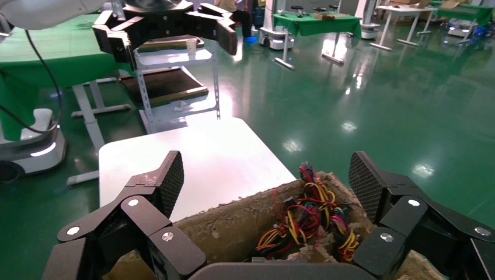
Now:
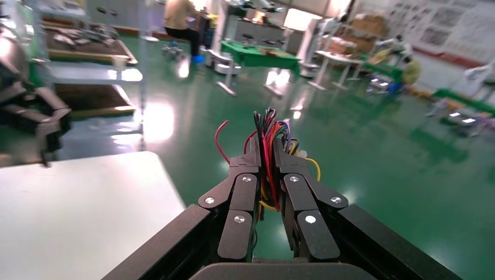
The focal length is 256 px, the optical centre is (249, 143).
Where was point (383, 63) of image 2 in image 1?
[463, 5]
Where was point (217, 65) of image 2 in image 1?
[271, 41]
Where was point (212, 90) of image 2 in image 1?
[269, 67]
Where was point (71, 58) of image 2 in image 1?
[151, 48]
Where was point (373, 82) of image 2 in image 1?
[451, 31]
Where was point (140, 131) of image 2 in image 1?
[217, 108]
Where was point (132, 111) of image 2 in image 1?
[207, 91]
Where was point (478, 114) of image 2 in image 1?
out of view
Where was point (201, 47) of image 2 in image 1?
[252, 27]
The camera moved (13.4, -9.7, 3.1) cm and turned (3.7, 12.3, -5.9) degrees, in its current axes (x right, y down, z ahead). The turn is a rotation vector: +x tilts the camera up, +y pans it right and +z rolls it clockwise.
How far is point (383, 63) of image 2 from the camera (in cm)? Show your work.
Match in image 1: (463, 5)
Lens distortion: small
With the camera's turn undone = (463, 5) rotated by (-3.7, -12.3, 5.9) degrees = (388, 59)
Disparity in x = 388 − 383 = 5 px, too small to triangulate
Depth ≈ 589.0 cm
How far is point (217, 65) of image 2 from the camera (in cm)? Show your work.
Match in image 1: (271, 41)
Lens distortion: small
With the camera's turn undone = (271, 41) rotated by (-3.7, -12.3, 5.9) degrees = (225, 60)
Disparity in x = 225 − 217 = 8 px, too small to triangulate
Depth ≈ 435.6 cm
